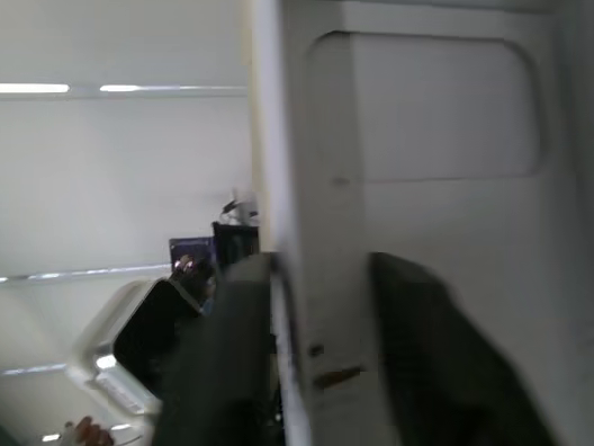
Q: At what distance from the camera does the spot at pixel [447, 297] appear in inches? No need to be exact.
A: 3 in
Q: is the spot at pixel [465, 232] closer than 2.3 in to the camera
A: no
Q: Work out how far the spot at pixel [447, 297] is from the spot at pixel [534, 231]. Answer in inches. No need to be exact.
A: 2 in
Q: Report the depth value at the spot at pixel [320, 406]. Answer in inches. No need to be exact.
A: 3 in
